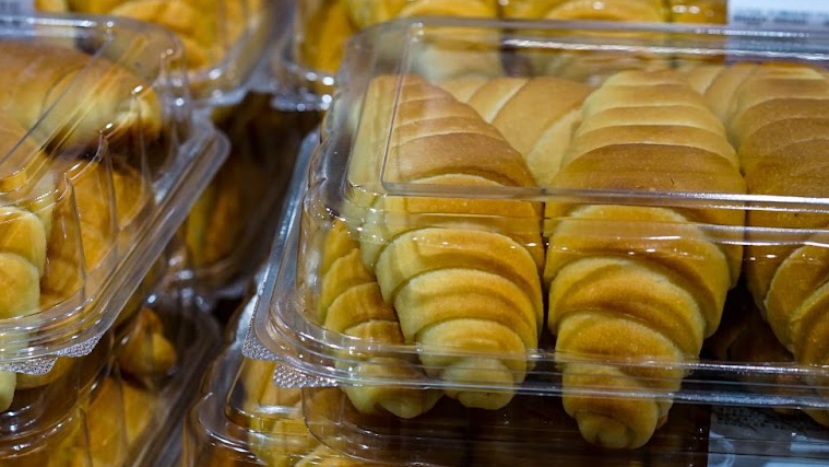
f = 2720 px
The golden brown croissant near (640, 253) measures 6.8 cm across.
From the lens, the golden brown croissant near (640, 253) is about 97.3 cm away.
